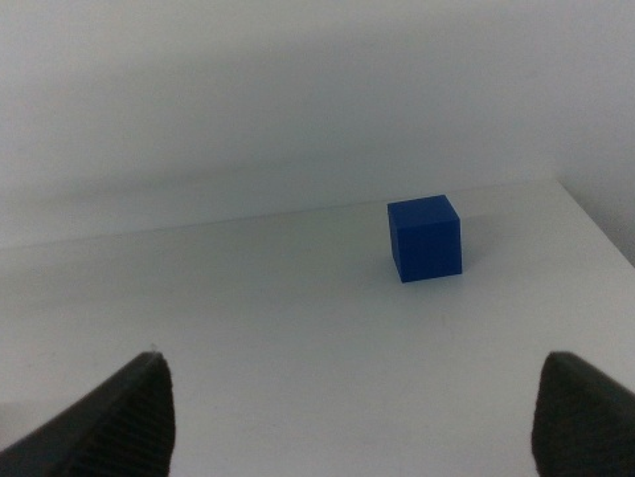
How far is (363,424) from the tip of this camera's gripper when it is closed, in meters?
0.26

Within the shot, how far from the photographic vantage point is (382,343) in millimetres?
432

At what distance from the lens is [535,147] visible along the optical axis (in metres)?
0.62

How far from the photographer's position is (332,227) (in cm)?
61.3

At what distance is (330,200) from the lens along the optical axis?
2.163 ft

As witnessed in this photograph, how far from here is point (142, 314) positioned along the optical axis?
0.51m

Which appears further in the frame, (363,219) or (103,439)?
(363,219)

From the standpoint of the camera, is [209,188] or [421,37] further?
[209,188]

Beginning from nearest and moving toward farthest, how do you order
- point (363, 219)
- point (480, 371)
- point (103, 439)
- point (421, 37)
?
point (103, 439) < point (480, 371) < point (421, 37) < point (363, 219)

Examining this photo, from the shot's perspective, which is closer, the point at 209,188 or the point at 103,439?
the point at 103,439

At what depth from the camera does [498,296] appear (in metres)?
0.47

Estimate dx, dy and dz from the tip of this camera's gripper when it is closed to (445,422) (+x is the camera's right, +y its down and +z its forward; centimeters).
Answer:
(6.9, 7.9, 24.1)

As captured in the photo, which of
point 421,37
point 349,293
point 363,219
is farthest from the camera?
point 363,219

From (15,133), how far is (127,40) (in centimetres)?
16.1

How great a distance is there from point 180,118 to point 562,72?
0.39 metres

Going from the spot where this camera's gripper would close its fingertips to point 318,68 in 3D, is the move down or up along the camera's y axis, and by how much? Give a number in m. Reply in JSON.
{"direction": "up", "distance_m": 0.199}

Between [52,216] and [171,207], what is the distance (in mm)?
134

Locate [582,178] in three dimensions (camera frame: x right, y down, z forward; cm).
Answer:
(28.3, -6.4, 64.0)

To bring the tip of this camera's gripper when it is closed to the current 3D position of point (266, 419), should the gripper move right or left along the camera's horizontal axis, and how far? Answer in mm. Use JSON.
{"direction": "left", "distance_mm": 40}

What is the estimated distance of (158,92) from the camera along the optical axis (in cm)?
60.6

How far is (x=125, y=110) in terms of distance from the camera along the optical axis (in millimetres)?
615

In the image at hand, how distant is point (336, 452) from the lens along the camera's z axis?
0.35 metres

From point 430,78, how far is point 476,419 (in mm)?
357

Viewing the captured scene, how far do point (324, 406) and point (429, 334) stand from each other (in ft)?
0.33

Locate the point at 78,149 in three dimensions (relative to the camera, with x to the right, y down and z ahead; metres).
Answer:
(-0.251, -0.094, 0.635)

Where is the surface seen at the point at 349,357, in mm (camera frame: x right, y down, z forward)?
(23, 84, 423)

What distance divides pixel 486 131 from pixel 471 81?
0.183 feet
